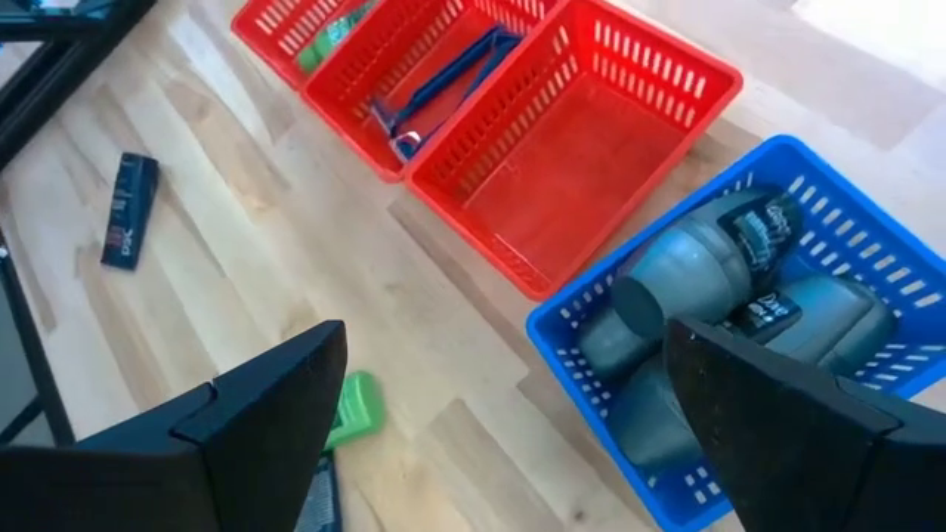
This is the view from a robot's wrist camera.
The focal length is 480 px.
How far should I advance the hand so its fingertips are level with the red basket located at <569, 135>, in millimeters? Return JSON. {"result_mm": 230}
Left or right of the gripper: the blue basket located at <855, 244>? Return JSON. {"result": "right"}
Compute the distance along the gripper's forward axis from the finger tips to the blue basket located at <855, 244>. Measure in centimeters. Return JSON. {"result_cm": 11.1}
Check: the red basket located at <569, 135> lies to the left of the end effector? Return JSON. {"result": false}
